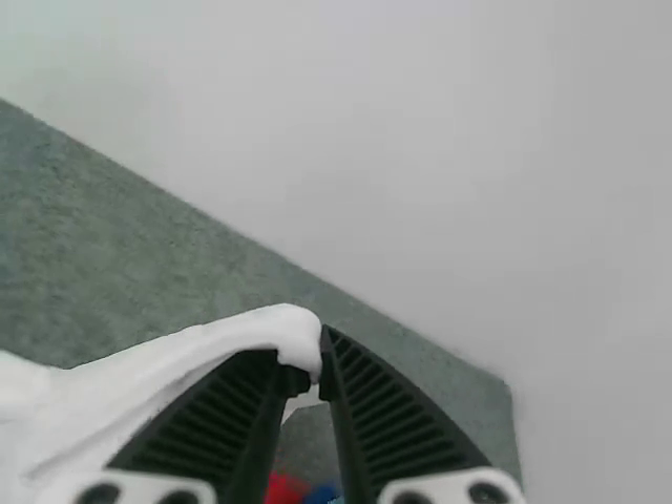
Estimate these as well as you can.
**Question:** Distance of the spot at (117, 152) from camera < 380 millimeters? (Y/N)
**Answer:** N

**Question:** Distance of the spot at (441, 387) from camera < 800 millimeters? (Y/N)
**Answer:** Y

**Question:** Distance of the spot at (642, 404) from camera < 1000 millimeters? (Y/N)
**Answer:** Y

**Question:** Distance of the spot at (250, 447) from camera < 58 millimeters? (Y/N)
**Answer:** N

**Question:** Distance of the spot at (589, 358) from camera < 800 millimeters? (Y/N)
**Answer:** Y

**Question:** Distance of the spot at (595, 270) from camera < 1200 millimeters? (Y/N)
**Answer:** Y

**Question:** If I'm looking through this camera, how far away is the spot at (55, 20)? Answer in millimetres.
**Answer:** 415 millimeters

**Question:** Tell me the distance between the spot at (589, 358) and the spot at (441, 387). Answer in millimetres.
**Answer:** 186 millimeters

